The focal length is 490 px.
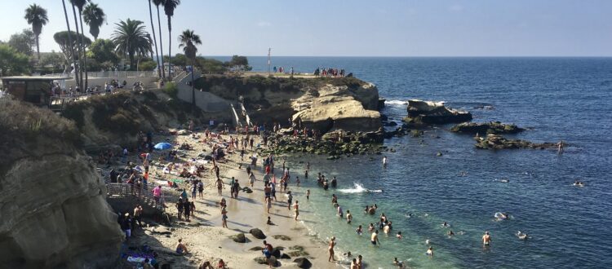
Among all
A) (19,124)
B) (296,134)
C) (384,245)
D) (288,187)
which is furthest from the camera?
(296,134)

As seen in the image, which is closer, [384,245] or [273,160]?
[384,245]

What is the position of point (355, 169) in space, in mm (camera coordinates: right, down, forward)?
(4618, 3244, 45375)

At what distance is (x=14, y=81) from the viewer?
31938 millimetres

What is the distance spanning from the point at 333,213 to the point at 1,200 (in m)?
20.9

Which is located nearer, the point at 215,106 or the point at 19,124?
the point at 19,124

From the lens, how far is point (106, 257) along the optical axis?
2069 cm

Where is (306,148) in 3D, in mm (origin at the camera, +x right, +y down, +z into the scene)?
(43, 1518, 51562)

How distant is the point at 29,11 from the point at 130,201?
191ft

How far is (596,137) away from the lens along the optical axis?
6312 cm

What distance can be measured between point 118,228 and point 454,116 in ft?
201

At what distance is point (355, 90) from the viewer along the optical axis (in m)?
73.5

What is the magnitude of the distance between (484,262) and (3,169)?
22789 millimetres

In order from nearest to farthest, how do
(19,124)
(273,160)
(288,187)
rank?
(19,124), (288,187), (273,160)

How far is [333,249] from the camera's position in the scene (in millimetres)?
25688

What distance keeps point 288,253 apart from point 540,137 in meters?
48.2

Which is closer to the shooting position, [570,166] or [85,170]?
[85,170]

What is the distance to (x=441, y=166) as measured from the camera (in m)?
47.7

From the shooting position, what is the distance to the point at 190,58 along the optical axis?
207 feet

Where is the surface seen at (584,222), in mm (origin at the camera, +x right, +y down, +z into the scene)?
(18779, 5967, 32688)

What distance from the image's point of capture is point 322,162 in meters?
47.2

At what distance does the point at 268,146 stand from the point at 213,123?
33.3 ft

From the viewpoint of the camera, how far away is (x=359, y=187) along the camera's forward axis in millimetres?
39812
